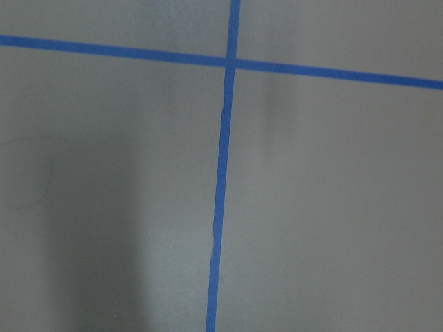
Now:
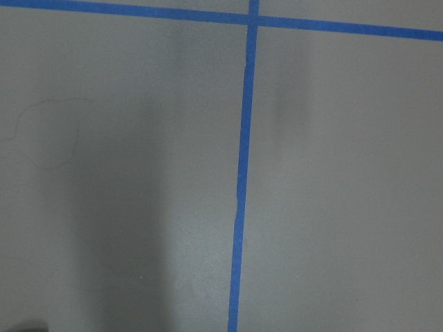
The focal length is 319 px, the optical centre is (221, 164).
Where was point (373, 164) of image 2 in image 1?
[344, 203]
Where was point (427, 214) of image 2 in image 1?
[395, 249]
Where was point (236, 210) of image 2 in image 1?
[212, 248]
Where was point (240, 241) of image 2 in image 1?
[216, 278]
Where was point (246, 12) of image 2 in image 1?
[224, 56]
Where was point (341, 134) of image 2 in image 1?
[314, 174]
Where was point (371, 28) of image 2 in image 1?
[343, 73]
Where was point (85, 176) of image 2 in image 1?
[59, 215]
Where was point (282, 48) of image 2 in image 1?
[258, 90]
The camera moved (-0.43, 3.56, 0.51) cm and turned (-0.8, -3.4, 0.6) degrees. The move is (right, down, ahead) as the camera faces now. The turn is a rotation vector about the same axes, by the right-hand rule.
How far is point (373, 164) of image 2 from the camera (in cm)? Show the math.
Same point in image 1: (344, 203)
Lens distortion: small
With the camera's turn undone = (344, 203) rotated by (0.8, 3.4, -0.6) degrees = (366, 198)
Disparity in y = 198 - 164 = 34 px
Pixels from centre = 198 - 164 = 34 px
Depth = (focal length * move down - pixels from centre * move ahead) / disparity = (319 * 3.56 - 34 * 0.51) / 34 = (1135.64 - 17.34) / 34 = 1118.3 / 34 = 32.9 cm
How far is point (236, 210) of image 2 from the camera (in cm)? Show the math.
Same point in image 1: (212, 248)
Lens distortion: small
With the camera's turn undone = (212, 248) rotated by (0.8, 3.4, -0.6) degrees = (232, 243)
Disparity in y = 243 - 210 = 33 px
Pixels from centre = 243 - 164 = 79 px
Depth = (focal length * move down - pixels from centre * move ahead) / disparity = (319 * 3.56 - 79 * 0.51) / 33 = (1135.64 - 40.29) / 33 = 1095.35 / 33 = 33.2 cm
